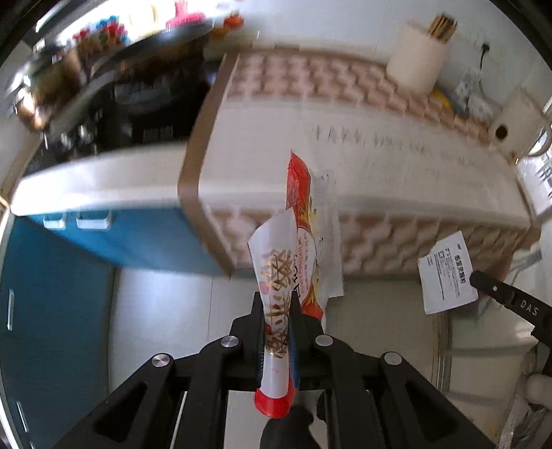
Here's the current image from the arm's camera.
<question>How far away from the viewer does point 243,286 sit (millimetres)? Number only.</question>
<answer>1084</answer>
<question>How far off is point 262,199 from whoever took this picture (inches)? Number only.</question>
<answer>14.7</answer>
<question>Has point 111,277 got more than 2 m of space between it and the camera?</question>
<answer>No</answer>
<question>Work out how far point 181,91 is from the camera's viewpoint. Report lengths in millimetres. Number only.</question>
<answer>433</answer>
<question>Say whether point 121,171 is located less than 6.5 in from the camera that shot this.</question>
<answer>No</answer>
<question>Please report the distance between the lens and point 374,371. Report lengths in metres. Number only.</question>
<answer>0.061</answer>
